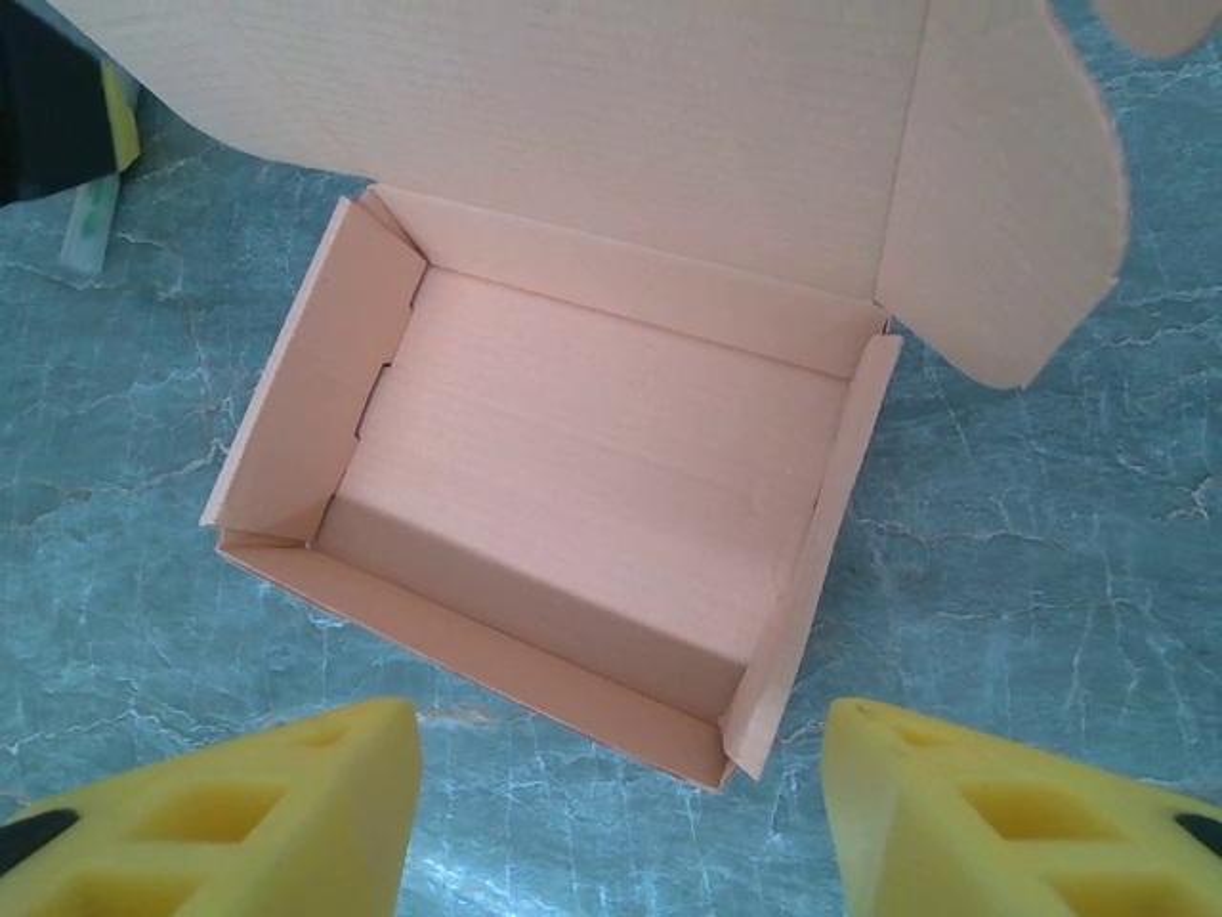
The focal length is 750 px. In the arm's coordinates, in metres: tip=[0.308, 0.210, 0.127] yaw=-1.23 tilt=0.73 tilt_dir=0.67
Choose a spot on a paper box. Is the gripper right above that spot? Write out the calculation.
Paper box: at (554, 440)
Spot straight below the gripper: (735, 678)
Gap right in the image ≈ -0.050 m
Gap up in the image ≈ 0.068 m
Image right, in the arm's axes = (cos(yaw), sin(yaw)) = (cos(-1.23), sin(-1.23)) = (0.334, -0.942)
Image up, in the arm's axes = (-sin(yaw), cos(yaw)) = (0.942, 0.334)
Move = gap right × image right + gap up × image up = -0.050 × (0.334, -0.942) + 0.068 × (0.942, 0.334) = (0.047, 0.070) m
Target = tip + move = (0.308, 0.210) + (0.047, 0.070) = (0.355, 0.280) m
Distance to move = √(0.047² + 0.070²) = 0.084 m
Lined up (within 0.02 m)? 0.084 ≥ 0.02, so no
